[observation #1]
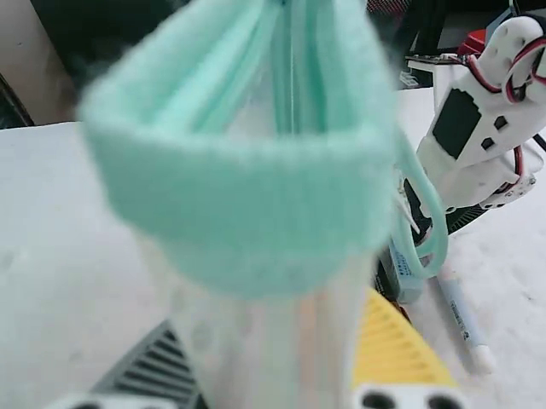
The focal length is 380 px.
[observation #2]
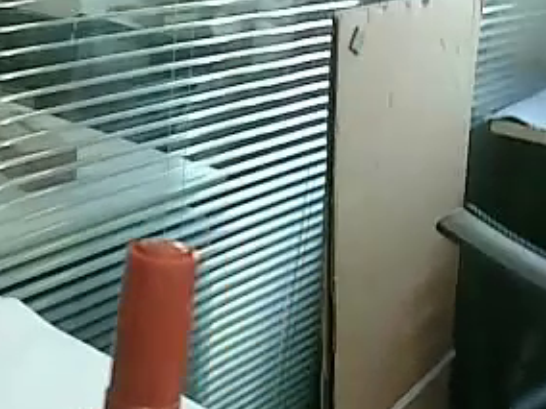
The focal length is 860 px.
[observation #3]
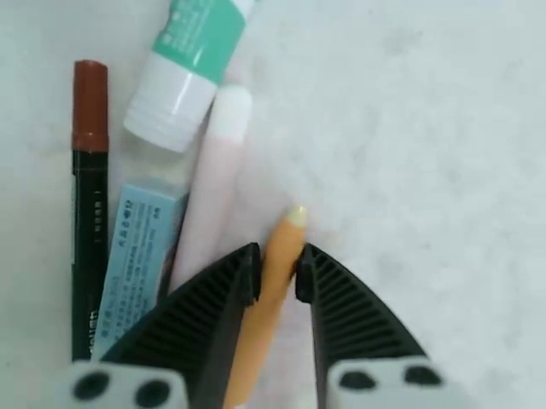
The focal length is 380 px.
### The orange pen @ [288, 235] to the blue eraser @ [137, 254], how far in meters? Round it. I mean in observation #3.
0.05

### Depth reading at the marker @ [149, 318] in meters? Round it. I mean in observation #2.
0.13

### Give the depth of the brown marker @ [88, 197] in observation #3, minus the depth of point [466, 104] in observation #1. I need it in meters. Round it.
-0.07

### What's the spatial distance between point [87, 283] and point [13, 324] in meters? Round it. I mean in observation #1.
0.05

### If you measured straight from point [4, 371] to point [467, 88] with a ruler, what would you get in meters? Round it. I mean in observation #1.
0.31

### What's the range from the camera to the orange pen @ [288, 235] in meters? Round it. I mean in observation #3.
0.13

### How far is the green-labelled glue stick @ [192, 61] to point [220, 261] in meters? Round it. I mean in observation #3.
0.06

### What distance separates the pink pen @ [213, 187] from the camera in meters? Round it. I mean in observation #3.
0.13

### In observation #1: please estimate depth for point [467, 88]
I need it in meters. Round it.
0.20

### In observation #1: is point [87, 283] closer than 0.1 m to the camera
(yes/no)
No

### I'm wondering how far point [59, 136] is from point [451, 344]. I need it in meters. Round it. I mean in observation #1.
0.42

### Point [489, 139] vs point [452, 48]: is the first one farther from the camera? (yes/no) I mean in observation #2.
Yes

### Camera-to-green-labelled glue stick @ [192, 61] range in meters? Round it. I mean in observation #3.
0.12

